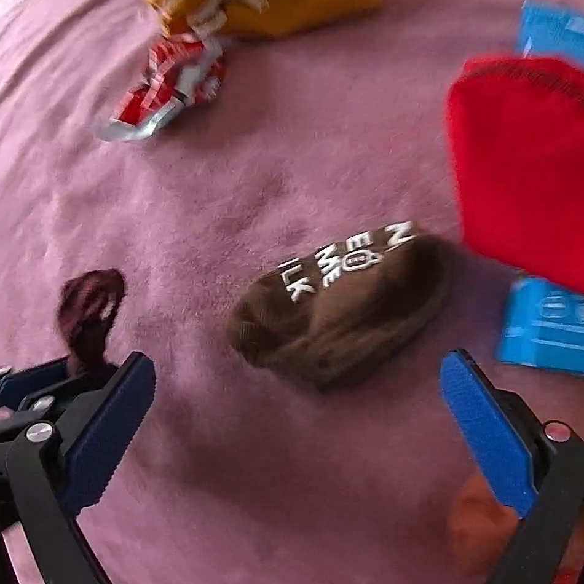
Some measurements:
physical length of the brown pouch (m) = 0.10
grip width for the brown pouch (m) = 0.06
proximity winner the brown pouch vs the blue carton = blue carton
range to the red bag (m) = 0.10
